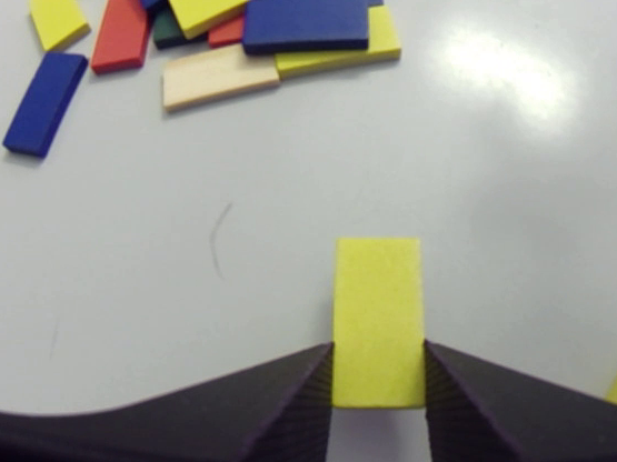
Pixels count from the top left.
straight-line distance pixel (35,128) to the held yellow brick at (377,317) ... 14 centimetres
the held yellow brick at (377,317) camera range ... 13 centimetres
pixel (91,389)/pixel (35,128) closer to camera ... pixel (91,389)
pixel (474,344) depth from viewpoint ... 13 centimetres
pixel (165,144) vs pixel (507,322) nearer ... pixel (507,322)
